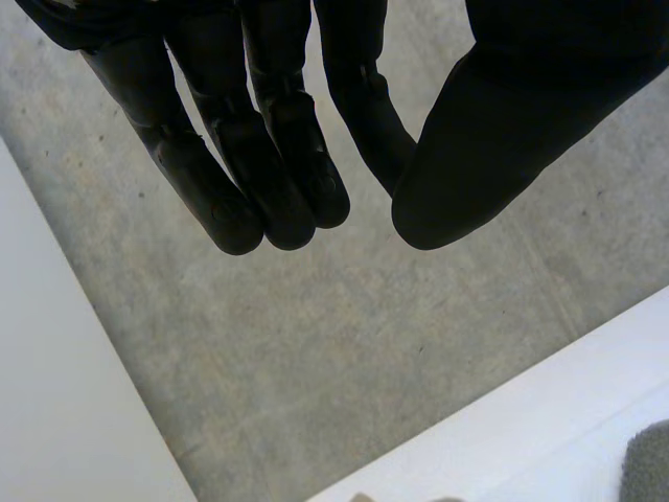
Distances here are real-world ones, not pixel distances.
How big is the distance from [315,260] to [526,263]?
29.9 centimetres

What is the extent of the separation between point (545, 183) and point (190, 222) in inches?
19.42

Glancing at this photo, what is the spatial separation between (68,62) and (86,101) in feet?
0.173

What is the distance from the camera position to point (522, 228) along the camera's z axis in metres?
0.579

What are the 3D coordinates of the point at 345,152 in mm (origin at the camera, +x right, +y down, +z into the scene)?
(13, -138, 553)

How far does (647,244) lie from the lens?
59.2cm

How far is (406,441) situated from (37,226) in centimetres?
55.1

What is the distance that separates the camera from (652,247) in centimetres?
59.3

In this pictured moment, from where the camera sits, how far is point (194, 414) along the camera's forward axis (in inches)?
21.39

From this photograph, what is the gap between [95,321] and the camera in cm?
51.9

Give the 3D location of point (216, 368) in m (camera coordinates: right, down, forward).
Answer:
(-0.158, 0.152, 0.544)

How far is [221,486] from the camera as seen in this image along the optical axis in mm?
547

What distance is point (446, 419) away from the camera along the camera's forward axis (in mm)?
560

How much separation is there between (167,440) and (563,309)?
1.892 feet

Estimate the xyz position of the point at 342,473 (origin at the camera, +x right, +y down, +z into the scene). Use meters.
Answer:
(0.009, 0.299, 0.558)

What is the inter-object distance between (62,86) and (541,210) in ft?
2.164

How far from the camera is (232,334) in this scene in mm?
545

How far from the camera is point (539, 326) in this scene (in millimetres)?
580
